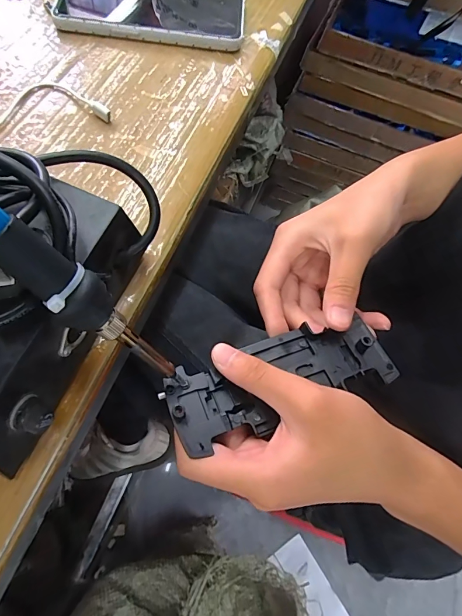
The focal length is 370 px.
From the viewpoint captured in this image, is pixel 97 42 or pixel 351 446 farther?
pixel 97 42

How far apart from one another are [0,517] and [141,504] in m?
0.76

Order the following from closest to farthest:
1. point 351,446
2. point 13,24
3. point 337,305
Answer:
point 351,446 < point 337,305 < point 13,24

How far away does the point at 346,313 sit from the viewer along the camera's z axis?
216 mm

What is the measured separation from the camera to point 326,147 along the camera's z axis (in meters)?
0.98

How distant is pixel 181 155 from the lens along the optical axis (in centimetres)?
25.8

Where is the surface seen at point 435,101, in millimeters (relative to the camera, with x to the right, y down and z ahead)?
(442, -460, 816)

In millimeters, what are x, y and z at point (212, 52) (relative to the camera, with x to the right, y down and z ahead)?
(-17, -224, 300)

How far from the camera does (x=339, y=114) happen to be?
2.976 feet

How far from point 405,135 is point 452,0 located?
270 mm

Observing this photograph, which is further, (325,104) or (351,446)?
(325,104)

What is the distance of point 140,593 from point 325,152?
99.9 centimetres

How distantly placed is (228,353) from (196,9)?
493mm

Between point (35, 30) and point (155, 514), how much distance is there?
0.88 metres

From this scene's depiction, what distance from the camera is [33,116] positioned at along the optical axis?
0.801 ft

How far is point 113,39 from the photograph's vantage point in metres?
0.28

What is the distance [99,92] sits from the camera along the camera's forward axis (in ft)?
0.98

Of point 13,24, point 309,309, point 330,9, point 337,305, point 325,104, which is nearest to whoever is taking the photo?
point 337,305

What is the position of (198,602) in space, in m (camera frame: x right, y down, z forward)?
(-0.037, 0.298, 0.405)

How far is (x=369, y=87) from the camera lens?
0.84 m

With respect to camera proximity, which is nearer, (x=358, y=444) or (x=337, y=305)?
(x=358, y=444)

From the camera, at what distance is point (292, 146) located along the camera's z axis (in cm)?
101.3

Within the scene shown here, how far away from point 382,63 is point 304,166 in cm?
31.7
